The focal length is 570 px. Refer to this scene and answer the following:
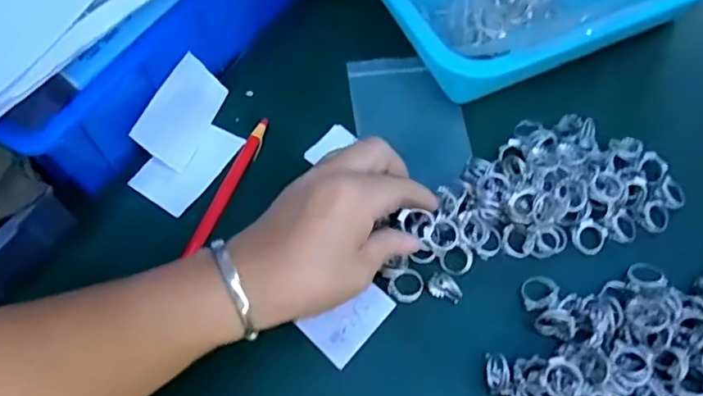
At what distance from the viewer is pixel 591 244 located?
0.37m

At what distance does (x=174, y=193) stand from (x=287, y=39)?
0.513 ft

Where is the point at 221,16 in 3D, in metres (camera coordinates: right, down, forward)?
(-0.093, -0.129, 0.402)

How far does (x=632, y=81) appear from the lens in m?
0.45

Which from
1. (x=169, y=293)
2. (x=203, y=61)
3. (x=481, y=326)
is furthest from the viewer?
(x=203, y=61)

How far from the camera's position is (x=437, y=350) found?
340mm

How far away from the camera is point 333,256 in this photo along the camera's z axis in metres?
0.28

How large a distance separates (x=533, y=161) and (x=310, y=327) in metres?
0.18

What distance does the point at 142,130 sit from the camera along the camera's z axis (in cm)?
37.7

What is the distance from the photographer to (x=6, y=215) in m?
0.33

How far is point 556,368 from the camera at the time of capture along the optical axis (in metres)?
0.32

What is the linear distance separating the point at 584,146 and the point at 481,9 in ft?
0.45

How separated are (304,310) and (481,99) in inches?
8.84

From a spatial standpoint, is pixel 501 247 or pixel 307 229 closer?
pixel 307 229

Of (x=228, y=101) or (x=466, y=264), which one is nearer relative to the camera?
(x=466, y=264)

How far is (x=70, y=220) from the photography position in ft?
1.20

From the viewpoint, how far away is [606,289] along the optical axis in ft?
1.17

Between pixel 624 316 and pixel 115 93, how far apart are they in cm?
33.5

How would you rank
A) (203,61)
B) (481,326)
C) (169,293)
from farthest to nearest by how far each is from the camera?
(203,61) > (481,326) > (169,293)

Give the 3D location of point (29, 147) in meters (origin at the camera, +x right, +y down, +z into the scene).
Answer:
(-0.181, -0.029, 0.316)

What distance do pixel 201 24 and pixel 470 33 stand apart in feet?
0.66

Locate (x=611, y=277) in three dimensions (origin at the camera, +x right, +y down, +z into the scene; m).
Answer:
(0.165, 0.050, 0.362)

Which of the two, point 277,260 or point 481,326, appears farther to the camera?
point 481,326
